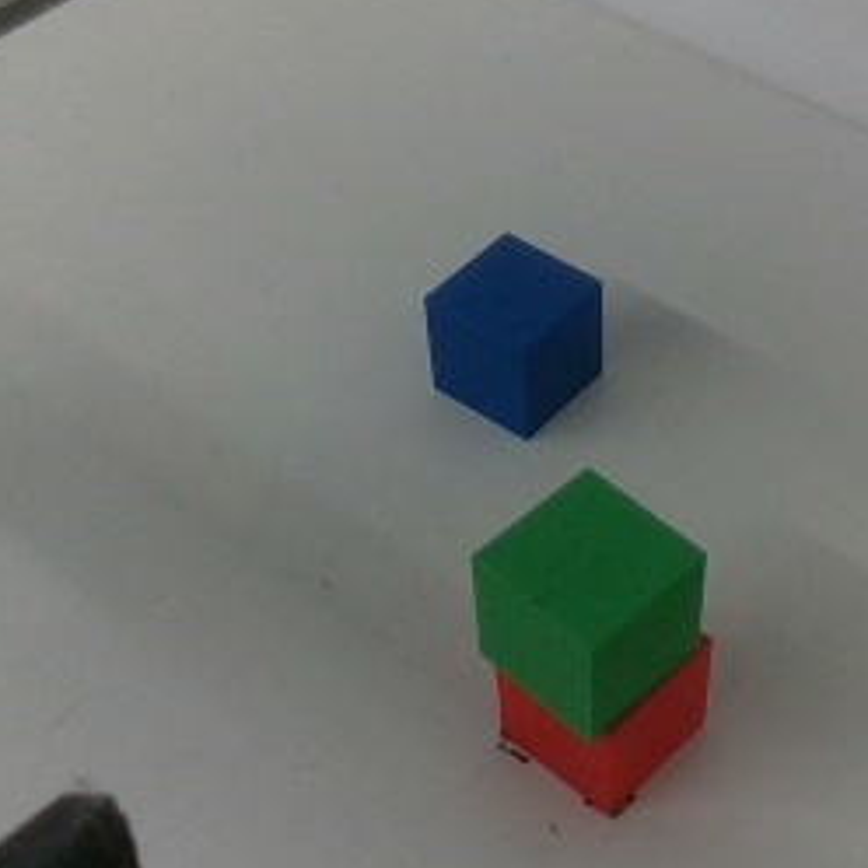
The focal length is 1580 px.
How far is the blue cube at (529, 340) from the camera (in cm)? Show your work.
Physical span ≈ 7.0 cm
Endpoints: (437, 288), (592, 376)
Apparent span = √((592 − 437)² + (376 − 288)²) = 178 px
Depth = focal length × physical span / apparent span = 1580 × 7.0 / 178 = 62.1 cm
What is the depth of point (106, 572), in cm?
57.7
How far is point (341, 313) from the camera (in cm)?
67.0
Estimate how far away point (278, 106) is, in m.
0.77
